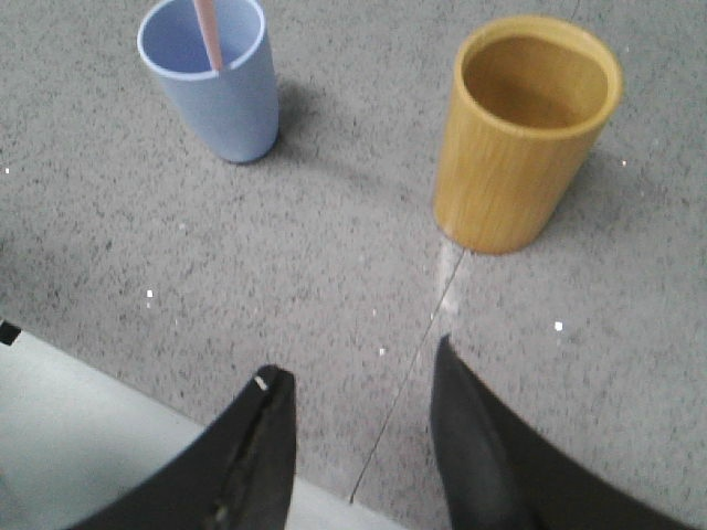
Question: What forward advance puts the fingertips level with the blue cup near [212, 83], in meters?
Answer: 0.236 m in the pointing direction.

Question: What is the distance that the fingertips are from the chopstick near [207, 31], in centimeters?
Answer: Estimated at 20.9 cm.

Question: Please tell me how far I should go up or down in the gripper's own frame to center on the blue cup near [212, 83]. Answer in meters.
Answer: The up/down offset of the blue cup near [212, 83] from the tool axis, in gripper coordinates, is 0.051 m up.

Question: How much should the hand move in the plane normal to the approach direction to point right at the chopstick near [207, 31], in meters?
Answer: The gripper should go 0.072 m left and 0.078 m up.

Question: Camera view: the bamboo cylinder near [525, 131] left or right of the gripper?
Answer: Right, I think.

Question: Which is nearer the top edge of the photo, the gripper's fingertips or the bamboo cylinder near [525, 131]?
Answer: The bamboo cylinder near [525, 131] is nearer the top of the photo than the gripper's fingertips.

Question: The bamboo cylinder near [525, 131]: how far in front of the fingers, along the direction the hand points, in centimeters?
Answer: That'd be 16.2 cm.

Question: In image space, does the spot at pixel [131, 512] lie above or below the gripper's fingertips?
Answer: The spot at pixel [131, 512] appears below the gripper's fingertips in the 2D image.

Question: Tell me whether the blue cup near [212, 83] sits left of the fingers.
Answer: yes

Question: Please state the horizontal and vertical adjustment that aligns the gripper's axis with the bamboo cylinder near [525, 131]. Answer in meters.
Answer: Go 0.078 m right and 0.034 m up.

